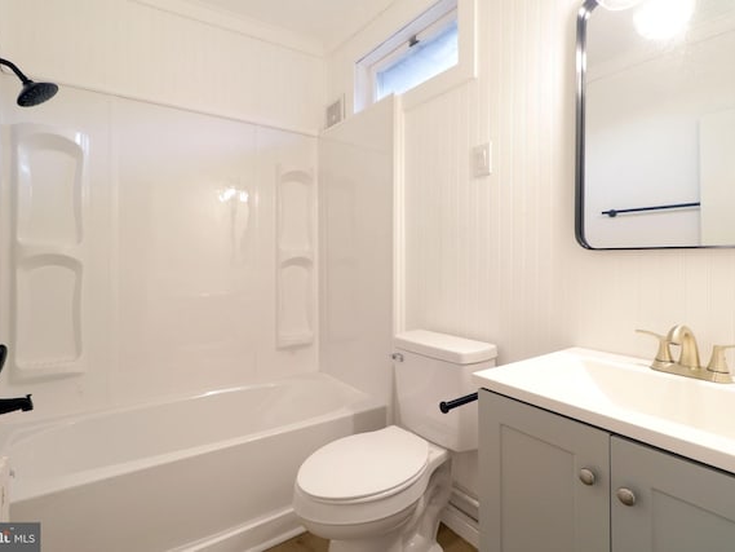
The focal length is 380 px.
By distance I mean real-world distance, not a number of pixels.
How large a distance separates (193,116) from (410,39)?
4.04 feet

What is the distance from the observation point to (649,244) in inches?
42.0

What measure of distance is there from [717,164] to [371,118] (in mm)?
1478

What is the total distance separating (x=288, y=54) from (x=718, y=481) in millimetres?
2703

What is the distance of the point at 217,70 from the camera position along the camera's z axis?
2.17 metres

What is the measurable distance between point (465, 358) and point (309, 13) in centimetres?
210

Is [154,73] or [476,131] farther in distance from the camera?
[154,73]

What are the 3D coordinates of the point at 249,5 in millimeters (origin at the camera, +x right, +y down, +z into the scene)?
(-654, -1501, 2109)

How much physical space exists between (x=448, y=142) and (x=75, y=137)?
1.72m

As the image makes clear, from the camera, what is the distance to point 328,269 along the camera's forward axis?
2.42 m

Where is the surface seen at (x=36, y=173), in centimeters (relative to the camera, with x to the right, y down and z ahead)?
(-150, -46, 171)

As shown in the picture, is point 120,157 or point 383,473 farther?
point 120,157

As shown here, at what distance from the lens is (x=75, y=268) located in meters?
1.79

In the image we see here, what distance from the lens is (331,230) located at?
239 centimetres

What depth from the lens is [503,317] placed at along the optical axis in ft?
4.75

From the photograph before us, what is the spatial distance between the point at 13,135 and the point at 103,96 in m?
0.41

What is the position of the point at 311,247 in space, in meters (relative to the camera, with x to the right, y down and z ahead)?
(-0.37, -0.19, 2.50)

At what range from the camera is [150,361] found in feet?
6.49

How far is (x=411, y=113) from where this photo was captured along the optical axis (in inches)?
72.1

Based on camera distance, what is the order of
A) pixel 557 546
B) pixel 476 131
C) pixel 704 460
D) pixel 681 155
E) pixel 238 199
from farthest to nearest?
pixel 238 199 → pixel 476 131 → pixel 681 155 → pixel 557 546 → pixel 704 460

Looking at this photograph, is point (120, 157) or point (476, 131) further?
point (120, 157)

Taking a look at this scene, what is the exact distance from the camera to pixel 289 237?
7.92 feet

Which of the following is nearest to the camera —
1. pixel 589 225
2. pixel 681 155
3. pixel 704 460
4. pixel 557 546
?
pixel 704 460
